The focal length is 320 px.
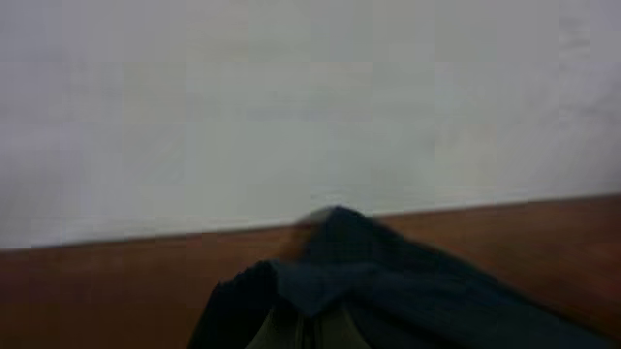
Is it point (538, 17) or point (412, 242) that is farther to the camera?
point (412, 242)

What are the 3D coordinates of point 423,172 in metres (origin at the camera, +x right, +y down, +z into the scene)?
(0.114, -0.003, 0.322)

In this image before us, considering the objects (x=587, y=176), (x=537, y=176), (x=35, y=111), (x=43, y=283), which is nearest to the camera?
(x=35, y=111)

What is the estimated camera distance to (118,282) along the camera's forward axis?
22.7 centimetres

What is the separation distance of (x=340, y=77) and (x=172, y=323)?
0.206 metres

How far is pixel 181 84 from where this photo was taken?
7.67 inches

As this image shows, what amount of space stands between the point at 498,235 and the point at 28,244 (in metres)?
0.439

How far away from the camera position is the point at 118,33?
168 millimetres

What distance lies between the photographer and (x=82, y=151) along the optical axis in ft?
0.665

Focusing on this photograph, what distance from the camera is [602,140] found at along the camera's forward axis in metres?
0.391

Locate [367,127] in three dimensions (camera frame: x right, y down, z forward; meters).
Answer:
(0.046, -0.040, 0.261)

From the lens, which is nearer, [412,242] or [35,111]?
[35,111]

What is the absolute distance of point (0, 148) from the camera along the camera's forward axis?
187mm

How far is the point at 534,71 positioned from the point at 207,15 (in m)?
0.276

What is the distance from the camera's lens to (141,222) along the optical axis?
0.254 meters

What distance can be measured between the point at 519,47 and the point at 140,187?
0.319 m

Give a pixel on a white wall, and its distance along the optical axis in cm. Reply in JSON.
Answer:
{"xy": [290, 97], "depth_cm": 22.2}

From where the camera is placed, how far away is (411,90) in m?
0.251

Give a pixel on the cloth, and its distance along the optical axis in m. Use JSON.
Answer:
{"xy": [389, 285], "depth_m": 0.287}
